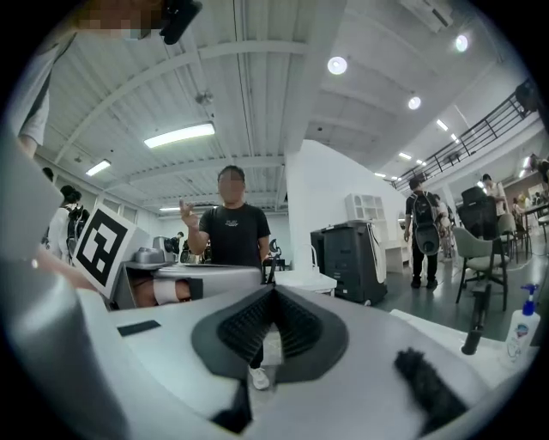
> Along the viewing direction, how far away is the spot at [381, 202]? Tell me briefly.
About 2.72 m from the camera.
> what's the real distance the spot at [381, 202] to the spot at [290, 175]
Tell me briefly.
Looks like 2.53 m.
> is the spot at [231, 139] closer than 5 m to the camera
yep
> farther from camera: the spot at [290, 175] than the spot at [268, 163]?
nope
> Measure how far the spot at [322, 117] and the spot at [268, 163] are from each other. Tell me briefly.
Best guess: 4.06 m.
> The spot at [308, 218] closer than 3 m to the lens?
yep
